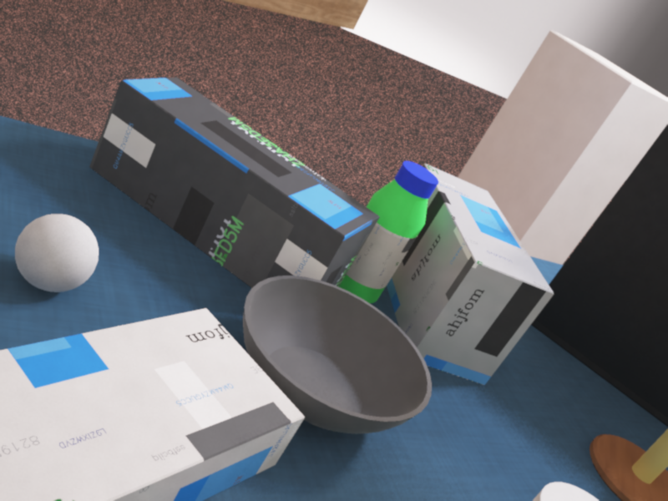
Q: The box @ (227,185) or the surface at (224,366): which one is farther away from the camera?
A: The box @ (227,185)
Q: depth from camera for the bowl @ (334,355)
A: 462 mm
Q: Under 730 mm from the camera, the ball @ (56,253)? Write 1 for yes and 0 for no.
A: 1
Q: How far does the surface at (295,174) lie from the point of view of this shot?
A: 501 mm
